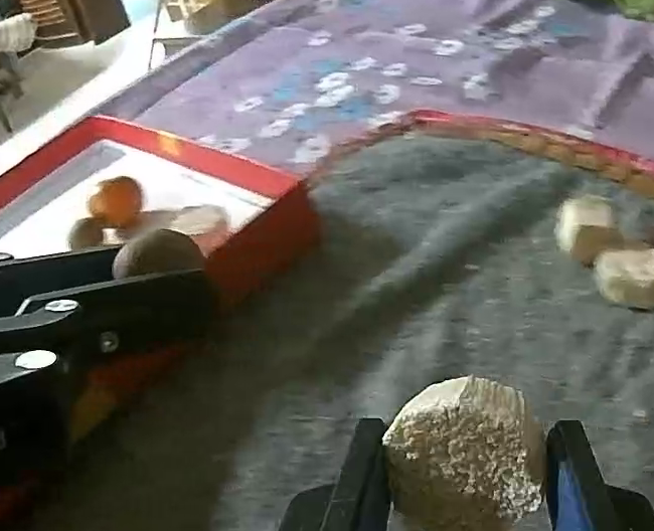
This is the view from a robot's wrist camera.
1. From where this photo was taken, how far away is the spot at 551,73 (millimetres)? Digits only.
360
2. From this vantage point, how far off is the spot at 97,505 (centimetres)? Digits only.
21.4
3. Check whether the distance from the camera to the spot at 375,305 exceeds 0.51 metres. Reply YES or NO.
NO
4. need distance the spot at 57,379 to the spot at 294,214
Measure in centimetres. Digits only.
18.6
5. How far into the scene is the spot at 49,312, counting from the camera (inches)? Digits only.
4.8
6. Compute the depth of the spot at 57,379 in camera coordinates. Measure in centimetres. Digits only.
9.7
